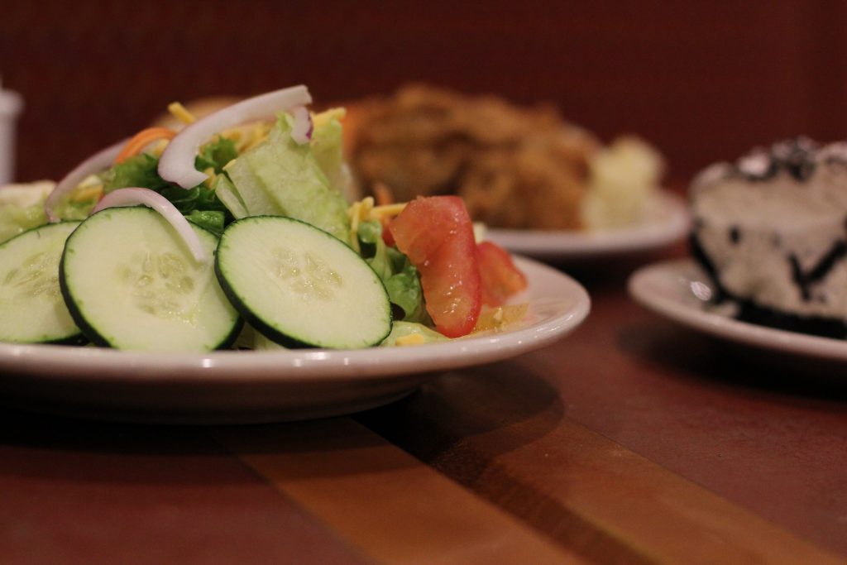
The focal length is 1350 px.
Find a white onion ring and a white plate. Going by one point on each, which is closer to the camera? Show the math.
White onion ring: pixel (216, 124), depth ≈ 39.2 cm
White plate: pixel (602, 242), depth ≈ 58.7 cm
Compare the depths: 39.2 < 58.7
Closer: white onion ring
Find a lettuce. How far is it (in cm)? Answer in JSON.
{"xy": [284, 183], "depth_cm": 38.7}
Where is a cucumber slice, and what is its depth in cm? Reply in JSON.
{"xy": [144, 284], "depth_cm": 33.6}
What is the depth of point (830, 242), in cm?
45.2
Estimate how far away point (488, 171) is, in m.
0.664
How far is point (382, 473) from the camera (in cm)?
32.8
